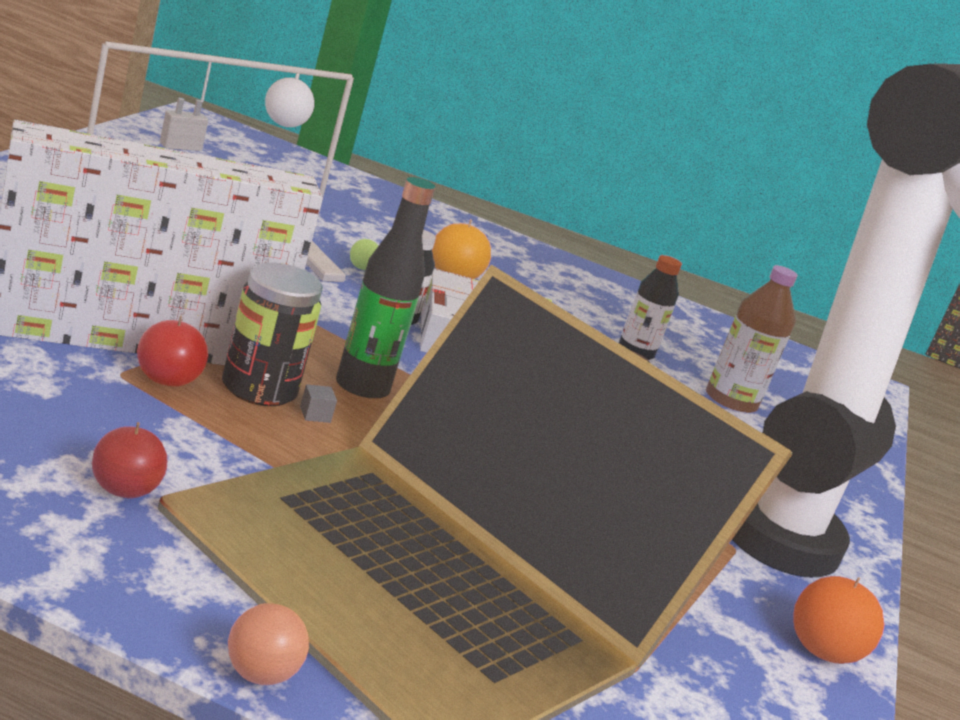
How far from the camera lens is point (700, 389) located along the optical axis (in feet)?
5.459

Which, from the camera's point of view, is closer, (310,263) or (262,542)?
(262,542)

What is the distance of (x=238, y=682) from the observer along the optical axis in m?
0.940

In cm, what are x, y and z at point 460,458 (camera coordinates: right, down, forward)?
(-1.8, 9.0, 121.4)

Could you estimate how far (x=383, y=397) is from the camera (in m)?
1.393

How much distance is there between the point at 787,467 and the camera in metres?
1.286

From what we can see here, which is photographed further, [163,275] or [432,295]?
[432,295]

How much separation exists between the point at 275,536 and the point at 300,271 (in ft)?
1.032

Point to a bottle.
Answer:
(387, 299)

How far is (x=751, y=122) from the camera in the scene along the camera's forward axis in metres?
4.037

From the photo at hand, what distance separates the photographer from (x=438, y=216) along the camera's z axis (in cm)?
196.3

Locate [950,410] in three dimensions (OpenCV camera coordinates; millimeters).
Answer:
(1350, 145, 3809)

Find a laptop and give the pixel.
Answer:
(495,519)

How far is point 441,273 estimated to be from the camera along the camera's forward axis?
162.2cm

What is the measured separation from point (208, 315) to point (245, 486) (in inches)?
9.67

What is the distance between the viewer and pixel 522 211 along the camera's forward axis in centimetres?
428.8

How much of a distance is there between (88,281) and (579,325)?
47.3cm

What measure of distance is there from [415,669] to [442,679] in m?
0.021

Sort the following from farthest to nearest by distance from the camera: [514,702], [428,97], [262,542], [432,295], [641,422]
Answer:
[428,97] > [432,295] > [641,422] > [262,542] > [514,702]
